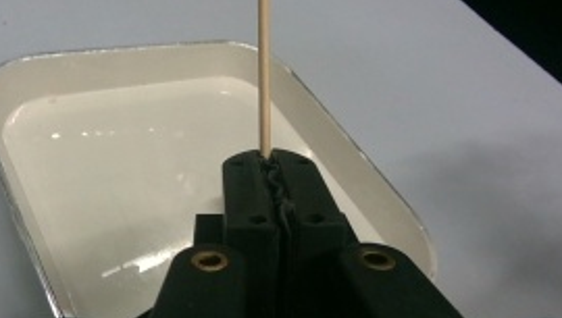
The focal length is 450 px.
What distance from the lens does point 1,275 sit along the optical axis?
12.8 cm

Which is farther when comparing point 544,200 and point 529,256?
point 544,200

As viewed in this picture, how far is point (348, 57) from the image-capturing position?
316 millimetres

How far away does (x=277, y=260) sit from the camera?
0.08 meters

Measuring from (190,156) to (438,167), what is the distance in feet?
0.50

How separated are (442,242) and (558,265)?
8.0 cm

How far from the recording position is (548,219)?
291 millimetres

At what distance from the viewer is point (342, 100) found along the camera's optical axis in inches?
10.93

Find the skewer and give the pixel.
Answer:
(263, 40)

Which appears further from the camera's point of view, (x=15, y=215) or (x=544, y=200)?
(x=544, y=200)

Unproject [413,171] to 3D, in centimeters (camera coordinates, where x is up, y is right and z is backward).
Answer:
(-0.7, 7.2, -26.1)

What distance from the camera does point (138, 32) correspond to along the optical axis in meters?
0.24

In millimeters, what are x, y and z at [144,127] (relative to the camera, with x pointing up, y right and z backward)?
(14, -60, -191)

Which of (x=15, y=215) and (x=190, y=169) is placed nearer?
(x=15, y=215)

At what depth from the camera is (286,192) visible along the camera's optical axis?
0.299 ft

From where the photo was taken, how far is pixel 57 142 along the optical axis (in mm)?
166

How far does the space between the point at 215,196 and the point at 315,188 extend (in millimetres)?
98
